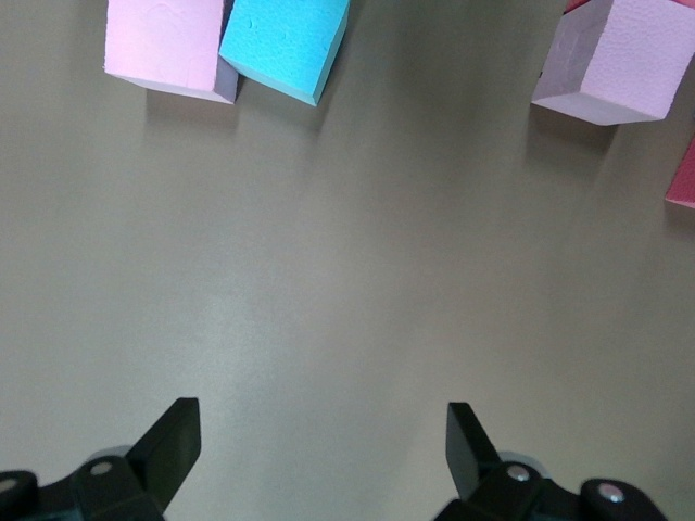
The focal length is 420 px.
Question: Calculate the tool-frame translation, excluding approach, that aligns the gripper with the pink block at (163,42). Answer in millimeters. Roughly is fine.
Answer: Shift 97 millimetres left and 182 millimetres up.

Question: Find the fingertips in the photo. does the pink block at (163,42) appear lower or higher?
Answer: In the photo, the pink block at (163,42) appears higher than the fingertips.

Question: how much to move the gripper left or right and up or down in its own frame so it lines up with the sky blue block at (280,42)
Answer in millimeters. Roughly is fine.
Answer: You'd move 30 millimetres left and 182 millimetres up.

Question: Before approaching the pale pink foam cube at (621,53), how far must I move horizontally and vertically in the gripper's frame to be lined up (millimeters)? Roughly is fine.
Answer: It's 170 millimetres right and 179 millimetres up.

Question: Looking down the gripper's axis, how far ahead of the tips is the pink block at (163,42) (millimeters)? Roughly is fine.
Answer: 90 millimetres from the fingertips.

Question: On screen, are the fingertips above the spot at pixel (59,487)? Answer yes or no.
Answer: Yes.

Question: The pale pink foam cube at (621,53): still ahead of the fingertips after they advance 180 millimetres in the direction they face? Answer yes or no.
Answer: No.

